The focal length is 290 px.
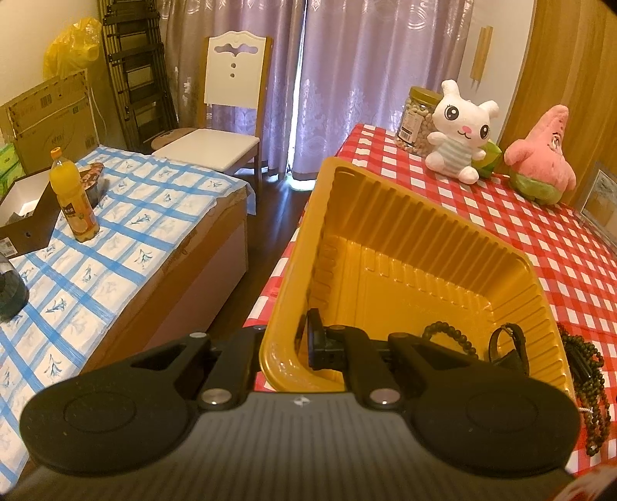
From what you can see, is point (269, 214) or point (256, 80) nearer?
point (256, 80)

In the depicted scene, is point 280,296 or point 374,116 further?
point 374,116

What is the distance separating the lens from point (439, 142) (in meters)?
0.468

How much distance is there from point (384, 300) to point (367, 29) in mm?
1410

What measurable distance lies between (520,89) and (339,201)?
1.983ft

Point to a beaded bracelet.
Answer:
(449,337)

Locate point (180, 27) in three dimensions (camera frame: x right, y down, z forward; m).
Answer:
(-0.779, -1.397, 1.342)

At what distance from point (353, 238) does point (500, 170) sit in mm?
567

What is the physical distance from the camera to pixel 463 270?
0.274 meters

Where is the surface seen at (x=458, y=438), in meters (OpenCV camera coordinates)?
(0.031, 0.039, 0.041)

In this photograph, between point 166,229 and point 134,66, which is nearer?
point 166,229

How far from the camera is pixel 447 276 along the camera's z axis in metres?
0.280

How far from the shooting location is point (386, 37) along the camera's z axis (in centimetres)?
111.4

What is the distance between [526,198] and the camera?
20.20 inches

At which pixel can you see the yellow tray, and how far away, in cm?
[390, 215], 26.1 cm

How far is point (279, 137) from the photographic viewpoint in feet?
5.298

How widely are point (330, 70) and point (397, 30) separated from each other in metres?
0.426

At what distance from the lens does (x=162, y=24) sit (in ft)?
4.420

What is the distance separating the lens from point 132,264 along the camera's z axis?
0.601 metres
